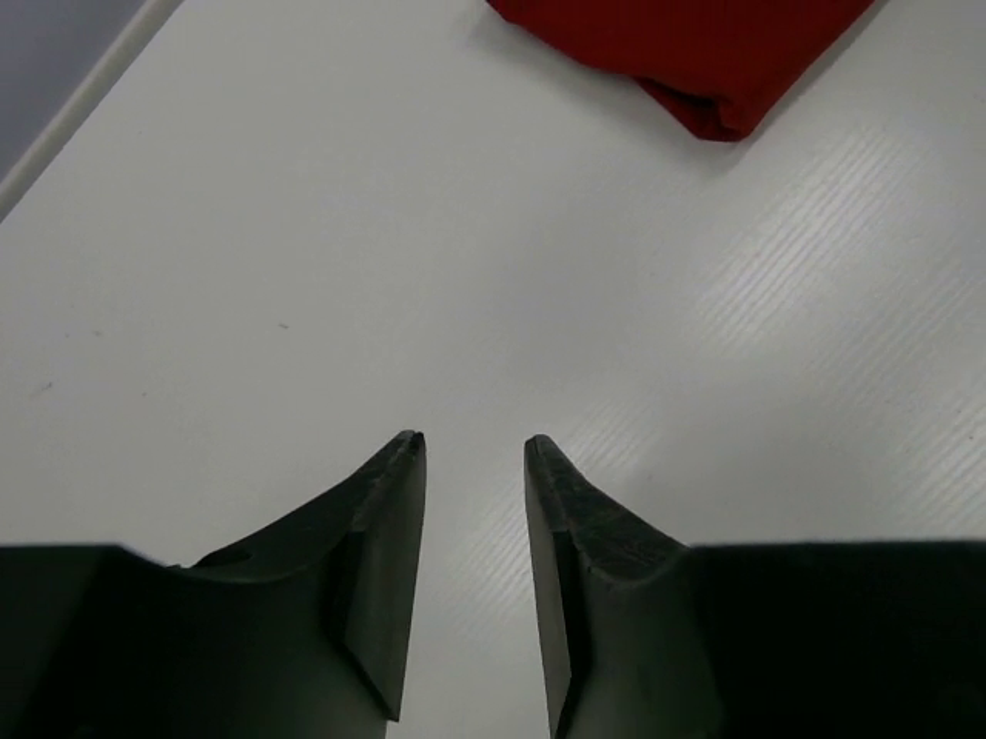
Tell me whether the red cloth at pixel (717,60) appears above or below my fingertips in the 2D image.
above
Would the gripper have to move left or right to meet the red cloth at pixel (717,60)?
right
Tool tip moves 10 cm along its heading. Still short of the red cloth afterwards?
yes
